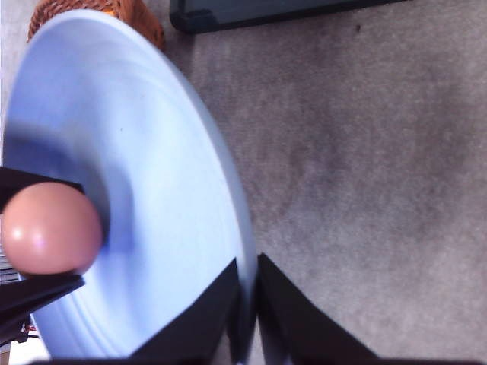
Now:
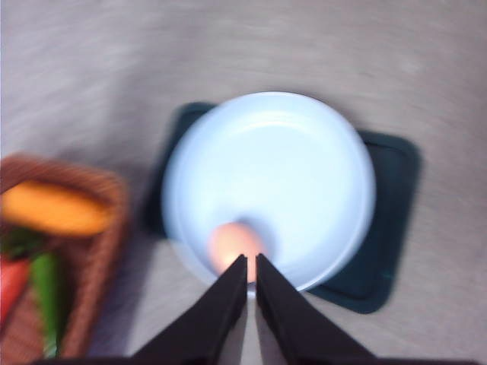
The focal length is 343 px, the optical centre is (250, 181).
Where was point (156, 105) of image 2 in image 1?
out of view
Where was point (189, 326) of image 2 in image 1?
on the gripper
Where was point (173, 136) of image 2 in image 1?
out of view
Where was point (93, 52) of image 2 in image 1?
out of view
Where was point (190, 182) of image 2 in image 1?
out of view
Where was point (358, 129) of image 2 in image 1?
out of view
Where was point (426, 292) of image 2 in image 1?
out of view
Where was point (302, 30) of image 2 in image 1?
out of view
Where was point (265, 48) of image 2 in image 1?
out of view
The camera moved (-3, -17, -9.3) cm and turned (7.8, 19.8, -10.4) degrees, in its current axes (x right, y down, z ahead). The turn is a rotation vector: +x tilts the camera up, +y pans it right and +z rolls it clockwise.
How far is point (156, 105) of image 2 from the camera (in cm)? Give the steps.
In image 1: out of view, so can't triangulate
Estimated depth ~ 43.6 cm
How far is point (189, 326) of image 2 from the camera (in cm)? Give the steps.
In image 1: it moves with the camera, so can't triangulate
Estimated depth ~ 7.6 cm
